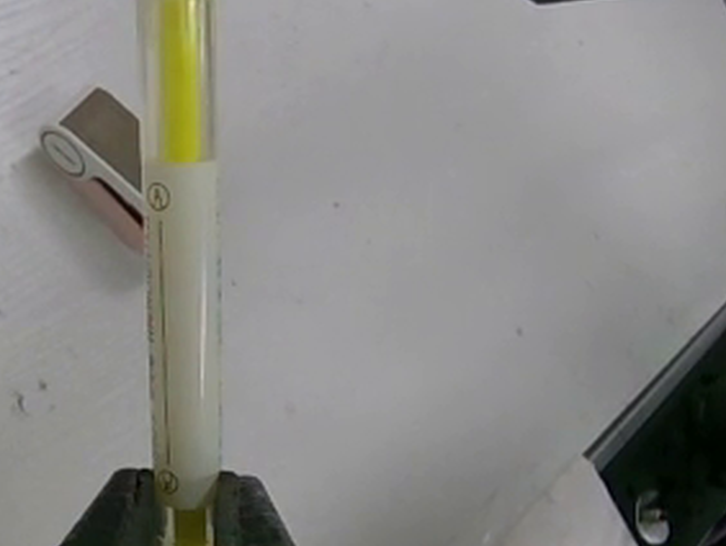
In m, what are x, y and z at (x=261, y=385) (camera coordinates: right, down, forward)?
(-0.043, 0.048, 0.424)

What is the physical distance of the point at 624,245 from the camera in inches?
23.51

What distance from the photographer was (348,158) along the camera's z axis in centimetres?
48.4

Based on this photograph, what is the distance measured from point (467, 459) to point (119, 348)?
0.609ft

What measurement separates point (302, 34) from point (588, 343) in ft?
0.74

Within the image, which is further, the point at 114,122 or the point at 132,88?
the point at 132,88

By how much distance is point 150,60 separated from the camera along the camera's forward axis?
0.12 m

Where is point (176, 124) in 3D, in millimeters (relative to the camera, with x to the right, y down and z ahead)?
(-23, -18, 125)

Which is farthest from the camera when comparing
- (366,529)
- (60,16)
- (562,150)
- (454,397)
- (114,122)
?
(562,150)

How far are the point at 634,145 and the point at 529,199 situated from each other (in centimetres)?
10.5

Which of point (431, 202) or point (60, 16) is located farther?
point (431, 202)

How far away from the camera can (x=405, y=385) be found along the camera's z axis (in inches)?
18.65

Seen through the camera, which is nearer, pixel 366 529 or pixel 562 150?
pixel 366 529

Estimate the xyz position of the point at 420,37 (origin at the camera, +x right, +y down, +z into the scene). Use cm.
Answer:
(2.7, -11.8, 53.2)

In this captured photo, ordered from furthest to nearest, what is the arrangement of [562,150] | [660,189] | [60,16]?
[660,189] → [562,150] → [60,16]

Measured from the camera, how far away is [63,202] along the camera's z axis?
0.39m

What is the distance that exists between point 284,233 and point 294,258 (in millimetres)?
12

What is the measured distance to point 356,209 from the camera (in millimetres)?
479

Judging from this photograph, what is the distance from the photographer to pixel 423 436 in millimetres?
473

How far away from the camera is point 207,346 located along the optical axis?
5.25 inches

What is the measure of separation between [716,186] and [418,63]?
24.5cm

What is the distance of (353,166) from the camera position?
48.5cm

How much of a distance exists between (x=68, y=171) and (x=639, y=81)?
1.267ft
